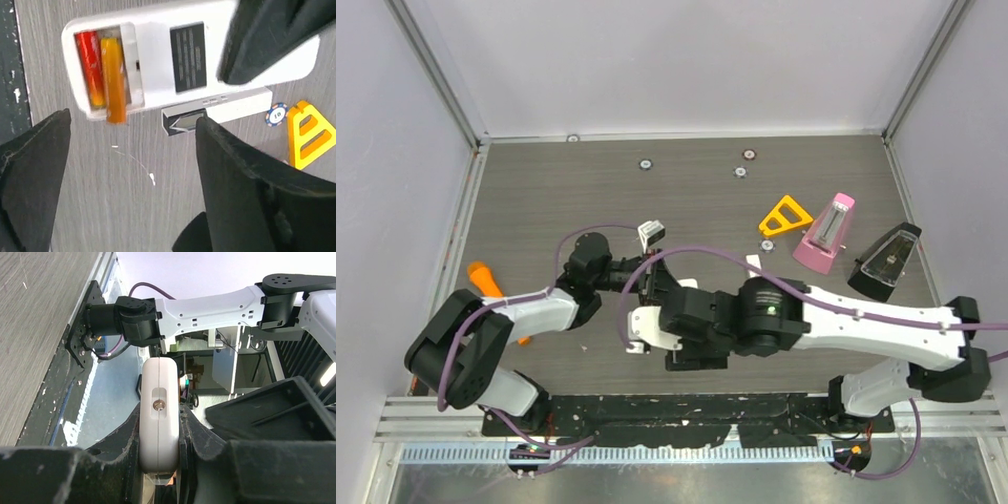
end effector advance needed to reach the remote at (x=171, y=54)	3.1 cm
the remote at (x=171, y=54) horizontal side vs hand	right
